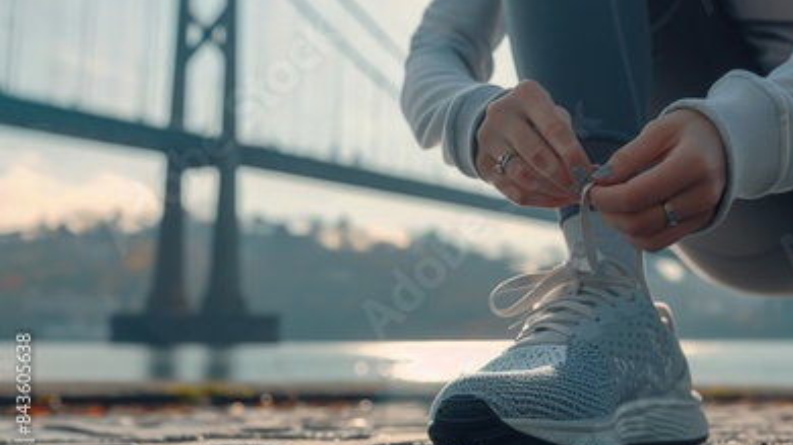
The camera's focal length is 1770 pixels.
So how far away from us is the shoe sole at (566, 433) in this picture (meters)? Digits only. 1.44
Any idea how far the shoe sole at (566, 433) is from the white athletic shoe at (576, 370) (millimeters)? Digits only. 68
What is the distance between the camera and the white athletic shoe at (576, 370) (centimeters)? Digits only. 148
